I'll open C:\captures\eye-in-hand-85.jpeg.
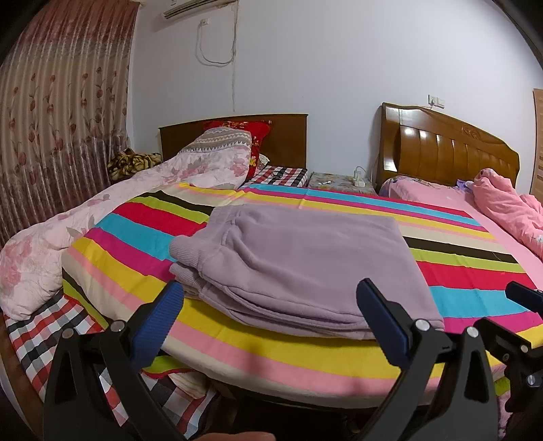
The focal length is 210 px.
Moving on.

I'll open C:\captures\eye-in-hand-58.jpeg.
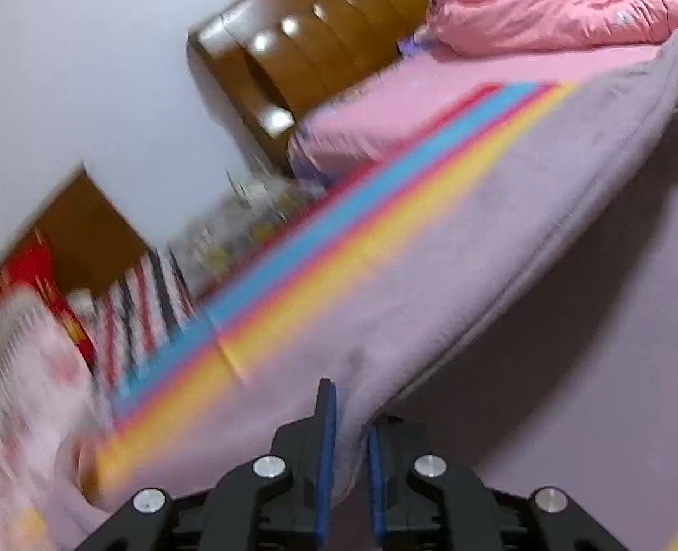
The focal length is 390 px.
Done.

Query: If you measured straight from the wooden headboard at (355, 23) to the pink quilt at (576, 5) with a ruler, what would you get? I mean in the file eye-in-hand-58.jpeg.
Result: 923 millimeters
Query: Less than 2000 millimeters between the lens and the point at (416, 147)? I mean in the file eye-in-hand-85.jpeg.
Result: yep
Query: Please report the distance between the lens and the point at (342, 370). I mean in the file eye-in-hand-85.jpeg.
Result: 153 millimeters
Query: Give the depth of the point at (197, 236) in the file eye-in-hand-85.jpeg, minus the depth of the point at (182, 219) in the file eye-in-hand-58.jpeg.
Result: -1222 millimeters
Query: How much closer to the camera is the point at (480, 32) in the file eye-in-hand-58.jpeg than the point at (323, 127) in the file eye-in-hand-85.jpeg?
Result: 517 millimeters
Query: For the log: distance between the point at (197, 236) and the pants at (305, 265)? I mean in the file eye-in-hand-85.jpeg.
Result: 150 millimeters
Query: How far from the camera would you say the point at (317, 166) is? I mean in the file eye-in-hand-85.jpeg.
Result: 1694 millimeters
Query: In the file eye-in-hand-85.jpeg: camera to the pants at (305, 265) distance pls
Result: 236 millimeters
